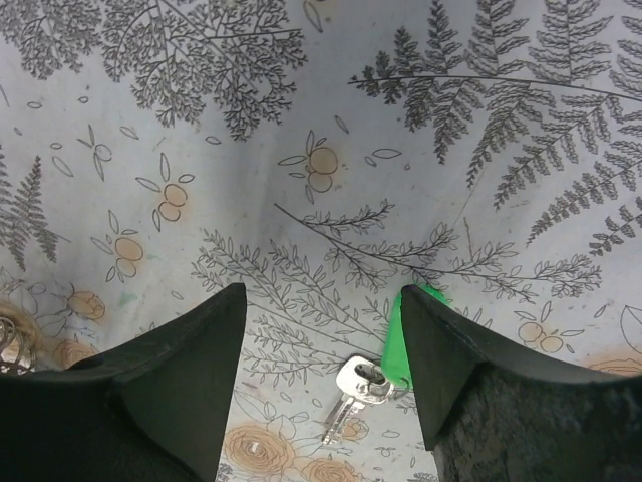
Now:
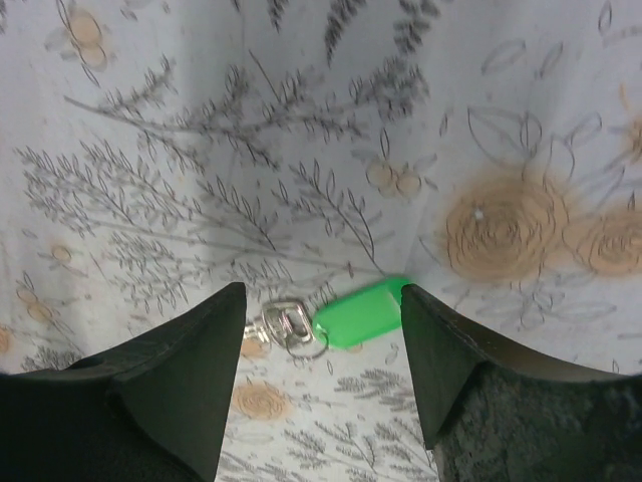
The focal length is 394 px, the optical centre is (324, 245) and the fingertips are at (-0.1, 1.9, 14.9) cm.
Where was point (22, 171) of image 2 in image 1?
[199, 246]
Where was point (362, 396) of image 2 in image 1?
out of view
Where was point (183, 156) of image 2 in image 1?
[363, 274]
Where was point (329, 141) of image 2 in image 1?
[500, 298]
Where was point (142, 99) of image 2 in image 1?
[348, 225]
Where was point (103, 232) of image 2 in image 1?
[252, 312]
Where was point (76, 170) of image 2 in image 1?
[254, 259]
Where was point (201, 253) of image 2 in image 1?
[339, 350]
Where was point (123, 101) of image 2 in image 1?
[329, 221]
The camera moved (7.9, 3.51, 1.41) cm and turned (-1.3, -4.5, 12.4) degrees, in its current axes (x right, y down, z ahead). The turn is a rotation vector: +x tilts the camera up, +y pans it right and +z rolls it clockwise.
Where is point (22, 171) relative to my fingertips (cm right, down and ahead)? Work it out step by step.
Same point in image 1: (199, 246)
Lens distortion: small
Corrected for the turn = (199, 246) rotated by (1.3, 4.5, -12.4) degrees = (234, 260)
Disparity in x = 234 - 22 = 212 px
Pixels from centre = 234 - 324 = -90 px
Depth = (focal length * move right - pixels from centre * move ahead) / disparity = (394 * 7.9 - (-90) * 1.41) / 212 = (3112.6 - (-126.9)) / 212 = 3239.5 / 212 = 15.3 cm
Right of the camera ~ -11.9 cm
Down from the camera ~ -2.9 cm
Offset = (right, down, depth) - fingertips = (-11.9, -2.9, 15.3) - (-0.1, 1.9, 14.9) = (-11.8, -4.8, 0.4) cm
Between the fingers? no
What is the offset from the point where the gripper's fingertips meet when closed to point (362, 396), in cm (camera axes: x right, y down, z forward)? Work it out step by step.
Same point in image 1: out of view, so can't triangulate
Estimated depth ~ 18.6 cm
Right of the camera = (x - centre x) * depth / focal length = (362 - 324) * 18.6 / 394 = 1.8 cm
Down from the camera = (y - centre y) * depth / focal length = (396 - 245) * 18.6 / 394 = 7.1 cm
Offset = (right, down, depth) - fingertips = (1.8, 7.1, 18.6) - (-0.1, 1.9, 14.9) = (1.9, 5.2, 3.7) cm
Between the fingers? no
